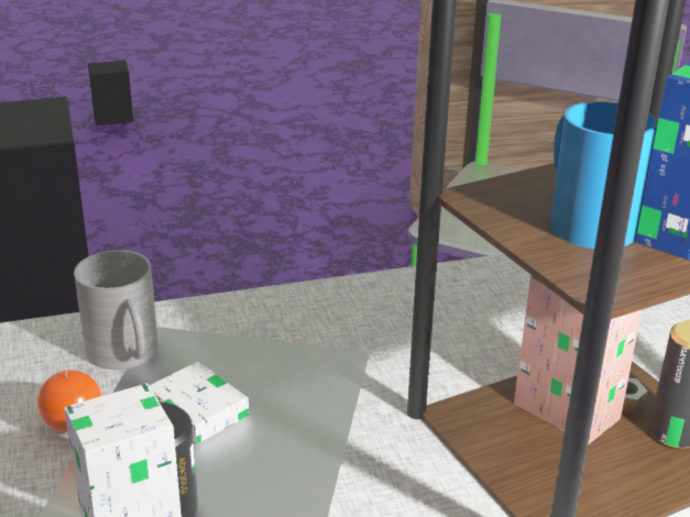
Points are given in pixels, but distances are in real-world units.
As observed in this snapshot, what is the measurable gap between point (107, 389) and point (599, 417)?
1.807 feet

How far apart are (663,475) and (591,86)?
132.6cm

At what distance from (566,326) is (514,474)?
16.2 centimetres

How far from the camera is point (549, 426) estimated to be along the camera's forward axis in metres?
1.11

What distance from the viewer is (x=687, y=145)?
850 millimetres

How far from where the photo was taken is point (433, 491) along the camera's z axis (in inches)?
40.72

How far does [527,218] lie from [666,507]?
324 millimetres

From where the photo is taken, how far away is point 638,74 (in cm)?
69.9

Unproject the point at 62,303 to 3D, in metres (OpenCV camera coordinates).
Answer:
(-0.709, 0.112, 2.512)

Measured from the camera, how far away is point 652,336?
128.2cm

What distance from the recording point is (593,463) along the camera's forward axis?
1.06 m

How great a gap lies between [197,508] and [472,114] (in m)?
2.02

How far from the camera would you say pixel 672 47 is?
1.05 m

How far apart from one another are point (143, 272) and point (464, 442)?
1.416 feet

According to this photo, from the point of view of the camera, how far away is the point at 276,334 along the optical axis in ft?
4.16

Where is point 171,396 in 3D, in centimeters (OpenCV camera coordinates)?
(-19.2, 15.3, 111.4)

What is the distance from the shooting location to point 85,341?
3.939 feet

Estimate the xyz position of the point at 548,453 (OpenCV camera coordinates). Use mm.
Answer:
(214, 206, 1076)
